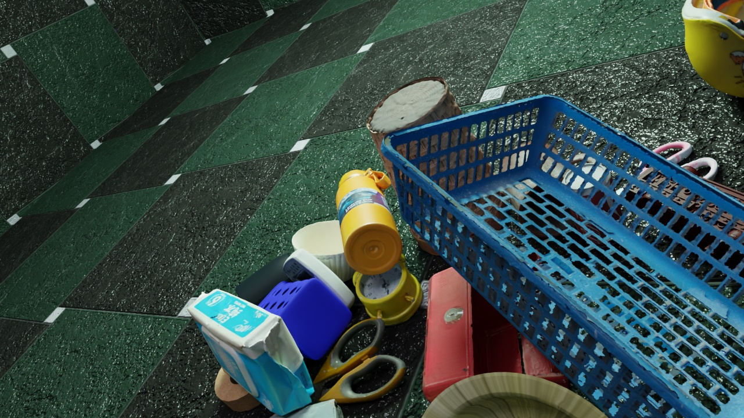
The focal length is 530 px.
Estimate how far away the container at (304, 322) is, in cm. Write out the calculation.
Opposite edges: (276, 285), (334, 343)
Real span parallel to the image plane ≈ 11.0 cm
Span in the image = sqrt((334 - 276)^2 + (343 - 285)^2) = 82 px
Distance from the camera = focal length * real span / span in the image = 530 * 11.0 / 82 = 71.1 cm
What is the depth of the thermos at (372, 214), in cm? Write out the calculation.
Opposite edges: (358, 169), (377, 275)
Real span parallel to the image plane ≈ 15.6 cm
Span in the image = sqrt((377 - 358)^2 + (275 - 169)^2) = 108 px
Distance from the camera = focal length * real span / span in the image = 530 * 15.6 / 108 = 76.6 cm
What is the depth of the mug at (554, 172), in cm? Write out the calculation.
Opposite edges: (504, 157), (605, 236)
Real span parallel to the image plane ≈ 16.8 cm
Span in the image = sqrt((605 - 504)^2 + (236 - 157)^2) = 128 px
Distance from the camera = focal length * real span / span in the image = 530 * 16.8 / 128 = 69.6 cm
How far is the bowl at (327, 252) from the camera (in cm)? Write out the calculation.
Opposite edges: (325, 221), (344, 281)
Real span parallel to the image plane ≈ 9.8 cm
Span in the image = sqrt((344 - 325)^2 + (281 - 221)^2) = 63 px
Distance from the camera = focal length * real span / span in the image = 530 * 9.8 / 63 = 82.4 cm
